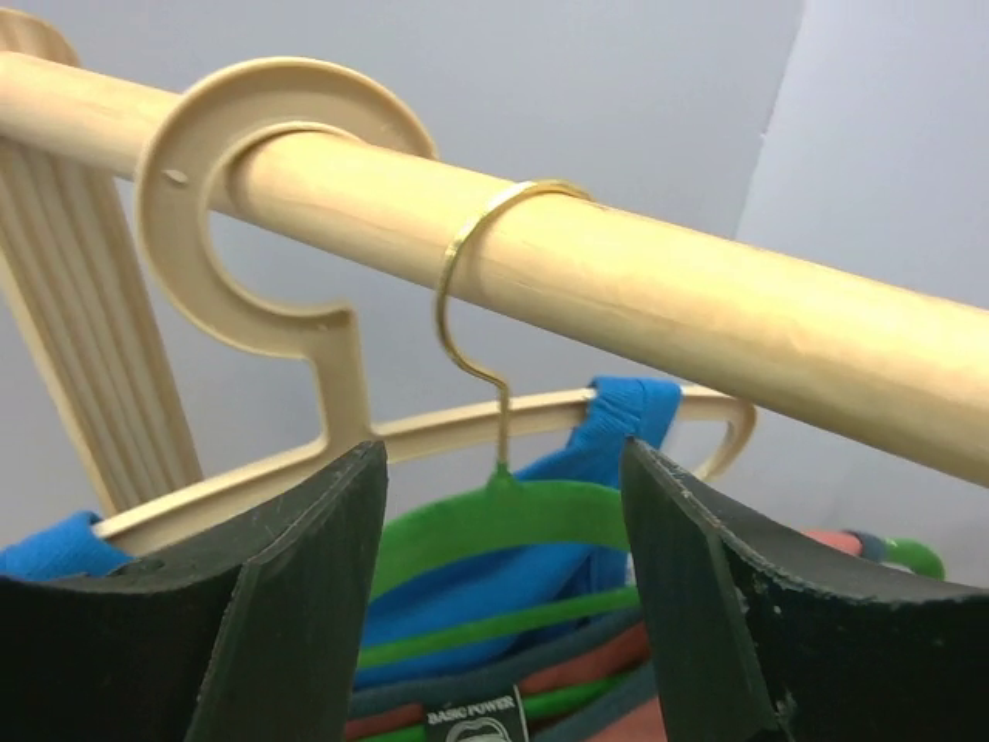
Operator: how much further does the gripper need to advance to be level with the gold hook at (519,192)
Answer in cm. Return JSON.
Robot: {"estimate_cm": 2.5}
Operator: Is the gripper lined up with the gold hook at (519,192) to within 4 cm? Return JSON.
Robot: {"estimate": false}
